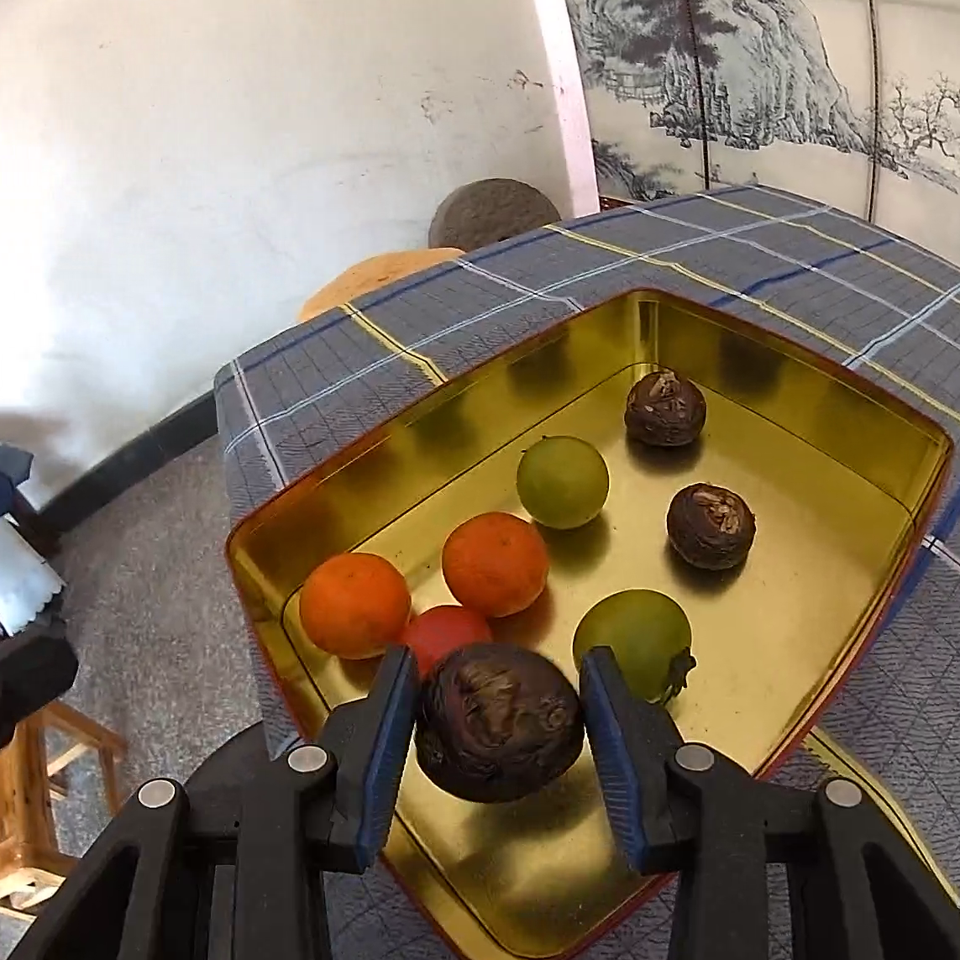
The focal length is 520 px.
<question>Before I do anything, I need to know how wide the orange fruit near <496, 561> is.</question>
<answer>Measured across, the orange fruit near <496, 561> comes to 3.6 cm.</answer>
